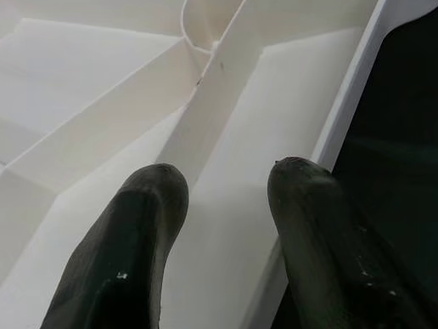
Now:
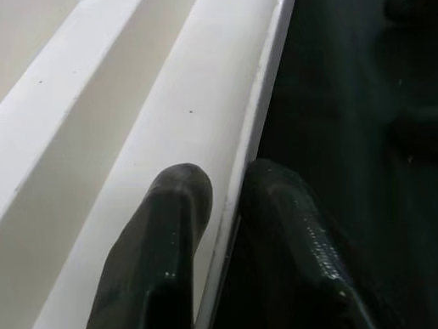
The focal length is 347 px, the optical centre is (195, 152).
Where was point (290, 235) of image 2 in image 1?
on the gripper
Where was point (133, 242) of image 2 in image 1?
on the gripper
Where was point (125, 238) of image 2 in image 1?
on the gripper
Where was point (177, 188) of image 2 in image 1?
on the gripper
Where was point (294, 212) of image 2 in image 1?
on the gripper
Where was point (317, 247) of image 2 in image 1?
on the gripper
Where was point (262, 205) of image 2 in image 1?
on the gripper
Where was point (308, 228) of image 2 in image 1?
on the gripper
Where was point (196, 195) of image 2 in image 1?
on the gripper
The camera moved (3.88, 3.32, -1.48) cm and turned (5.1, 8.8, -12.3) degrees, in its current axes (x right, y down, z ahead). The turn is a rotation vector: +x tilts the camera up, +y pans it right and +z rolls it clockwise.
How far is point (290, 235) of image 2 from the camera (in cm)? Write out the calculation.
In image 1: it moves with the camera, so can't triangulate
Depth: about 6.3 cm
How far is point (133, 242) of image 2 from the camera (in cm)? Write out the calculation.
In image 1: it moves with the camera, so can't triangulate
Depth: about 6.5 cm
